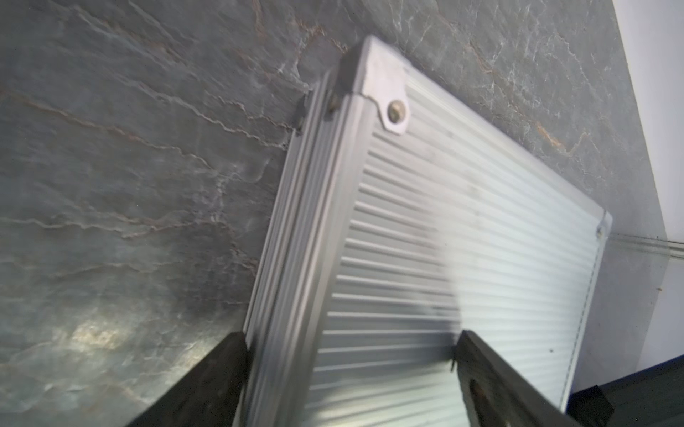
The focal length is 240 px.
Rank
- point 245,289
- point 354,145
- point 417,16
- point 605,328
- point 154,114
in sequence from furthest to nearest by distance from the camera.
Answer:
point 605,328
point 417,16
point 245,289
point 154,114
point 354,145

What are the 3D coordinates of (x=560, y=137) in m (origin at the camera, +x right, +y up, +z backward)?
(0.223, 0.071, -0.248)

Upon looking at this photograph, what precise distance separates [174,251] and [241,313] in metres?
0.041

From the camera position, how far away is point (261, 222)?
4.55 inches

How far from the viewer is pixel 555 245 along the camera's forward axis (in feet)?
0.425

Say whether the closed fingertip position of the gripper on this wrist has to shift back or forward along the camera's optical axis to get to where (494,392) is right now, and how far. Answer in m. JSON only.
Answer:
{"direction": "back", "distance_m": 0.024}

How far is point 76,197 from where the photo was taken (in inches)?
3.34

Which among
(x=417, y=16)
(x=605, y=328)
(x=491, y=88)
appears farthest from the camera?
(x=605, y=328)

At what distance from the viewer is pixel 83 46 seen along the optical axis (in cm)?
8.2

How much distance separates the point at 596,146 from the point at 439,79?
0.280 meters

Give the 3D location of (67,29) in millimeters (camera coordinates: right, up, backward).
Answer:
(-93, 56, -79)

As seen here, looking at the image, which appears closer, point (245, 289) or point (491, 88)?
point (245, 289)

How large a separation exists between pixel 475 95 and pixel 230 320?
20.9 centimetres

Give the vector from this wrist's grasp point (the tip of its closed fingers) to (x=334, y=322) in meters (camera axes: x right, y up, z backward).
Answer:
(-0.003, 0.020, 0.026)

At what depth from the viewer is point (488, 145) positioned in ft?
0.323

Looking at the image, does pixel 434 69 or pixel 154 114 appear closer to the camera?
pixel 154 114

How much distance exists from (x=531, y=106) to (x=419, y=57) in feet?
0.452

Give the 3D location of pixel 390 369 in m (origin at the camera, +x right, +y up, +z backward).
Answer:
(0.015, -0.050, -0.081)

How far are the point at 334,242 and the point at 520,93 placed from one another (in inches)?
9.06

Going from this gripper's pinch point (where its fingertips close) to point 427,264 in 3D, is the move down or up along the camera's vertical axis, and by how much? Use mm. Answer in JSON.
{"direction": "up", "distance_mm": 32}

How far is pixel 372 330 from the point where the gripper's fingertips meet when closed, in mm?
25

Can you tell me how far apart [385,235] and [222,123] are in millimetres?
83

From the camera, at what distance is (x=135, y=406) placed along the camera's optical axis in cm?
10.0

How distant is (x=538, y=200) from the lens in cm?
11.9

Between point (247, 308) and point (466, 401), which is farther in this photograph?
point (247, 308)

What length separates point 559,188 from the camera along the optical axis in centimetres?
12.9

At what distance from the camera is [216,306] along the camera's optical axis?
110 mm
